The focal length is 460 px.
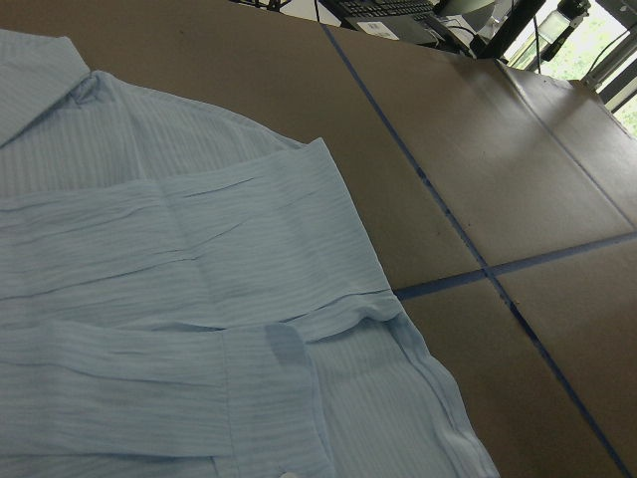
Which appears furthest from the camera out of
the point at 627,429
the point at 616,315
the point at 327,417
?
the point at 616,315

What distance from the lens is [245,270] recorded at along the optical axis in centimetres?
31.8

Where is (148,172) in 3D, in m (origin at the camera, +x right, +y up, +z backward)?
(-0.123, 0.050, -0.336)

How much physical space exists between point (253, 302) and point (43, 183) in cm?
14.9

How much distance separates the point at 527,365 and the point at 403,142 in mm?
271

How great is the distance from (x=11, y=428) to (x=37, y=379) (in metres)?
0.02

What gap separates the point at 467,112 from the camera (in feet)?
2.20

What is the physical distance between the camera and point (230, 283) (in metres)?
0.30

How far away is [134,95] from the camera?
1.229 ft

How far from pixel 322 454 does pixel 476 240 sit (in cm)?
29.5

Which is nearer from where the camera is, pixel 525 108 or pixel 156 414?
pixel 156 414

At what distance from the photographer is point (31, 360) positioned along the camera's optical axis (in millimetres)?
221

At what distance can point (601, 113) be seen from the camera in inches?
39.98

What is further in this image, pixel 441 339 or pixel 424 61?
pixel 424 61

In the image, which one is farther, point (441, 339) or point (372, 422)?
point (441, 339)

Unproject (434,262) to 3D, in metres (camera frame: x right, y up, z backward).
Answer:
(0.106, -0.019, -0.424)

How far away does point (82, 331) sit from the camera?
0.786 ft

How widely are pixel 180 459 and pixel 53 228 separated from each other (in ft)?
0.49

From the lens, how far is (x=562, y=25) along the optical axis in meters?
1.05

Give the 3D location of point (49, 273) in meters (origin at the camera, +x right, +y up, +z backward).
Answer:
(-0.148, -0.017, -0.254)

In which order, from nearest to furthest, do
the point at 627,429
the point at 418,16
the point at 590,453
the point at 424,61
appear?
the point at 590,453
the point at 627,429
the point at 424,61
the point at 418,16

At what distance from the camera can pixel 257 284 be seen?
12.40 inches

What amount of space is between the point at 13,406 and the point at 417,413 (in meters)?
0.23
